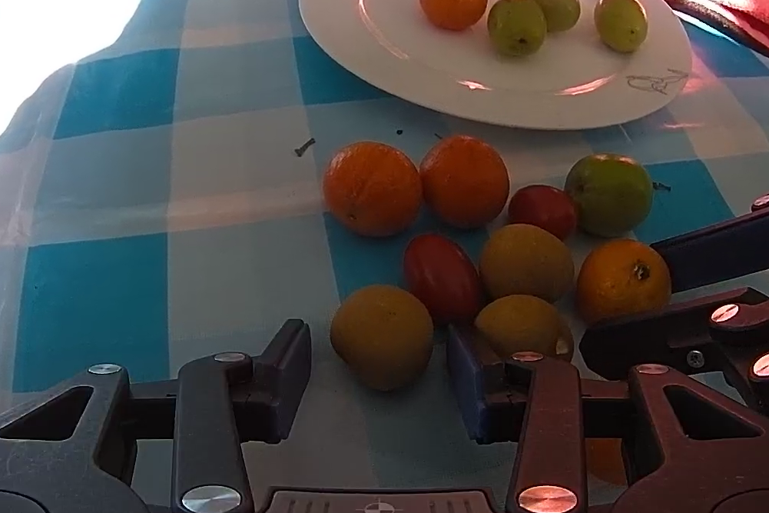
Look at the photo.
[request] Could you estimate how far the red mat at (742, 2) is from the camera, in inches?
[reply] 11.6 in.
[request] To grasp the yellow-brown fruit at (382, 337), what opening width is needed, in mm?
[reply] 27 mm.
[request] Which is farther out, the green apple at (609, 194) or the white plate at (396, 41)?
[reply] The white plate.
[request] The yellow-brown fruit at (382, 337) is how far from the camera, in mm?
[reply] 150 mm.
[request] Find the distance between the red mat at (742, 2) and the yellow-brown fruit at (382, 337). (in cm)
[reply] 31.0 cm.
